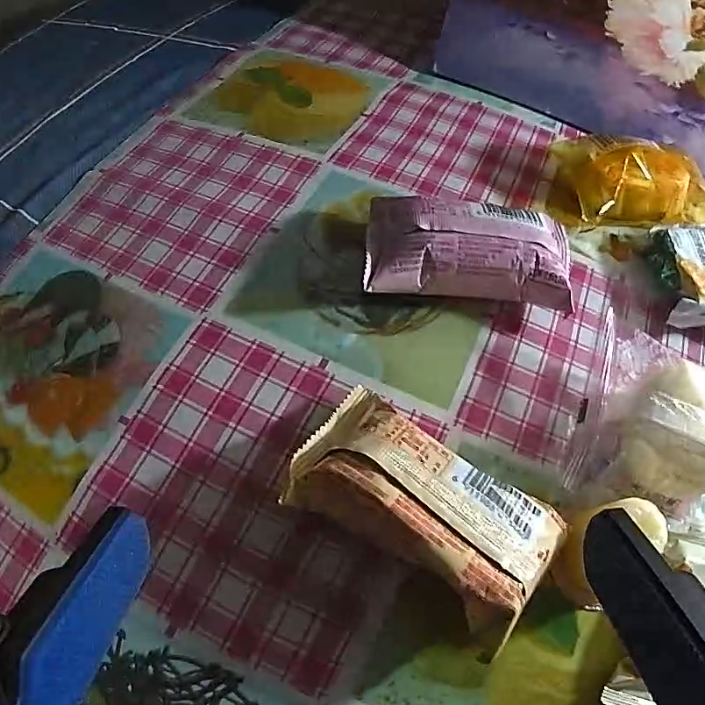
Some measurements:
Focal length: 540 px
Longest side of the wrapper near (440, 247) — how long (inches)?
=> It's about 3.8 inches long.
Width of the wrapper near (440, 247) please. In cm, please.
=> Roughly 4.5 centimeters.
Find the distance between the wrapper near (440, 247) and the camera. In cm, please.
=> The depth is 23.3 centimeters.
